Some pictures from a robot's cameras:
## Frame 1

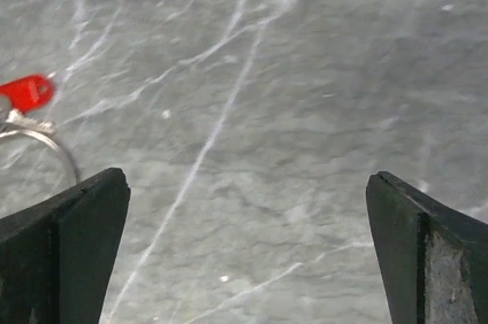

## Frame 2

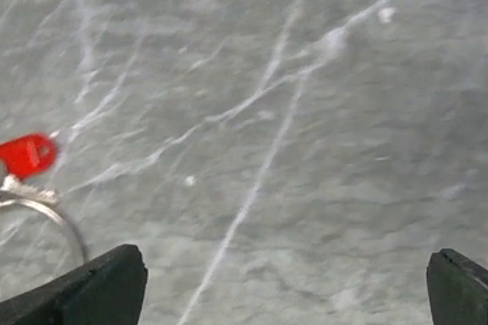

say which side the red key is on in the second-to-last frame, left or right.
Left.

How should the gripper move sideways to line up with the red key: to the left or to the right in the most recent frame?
Left.

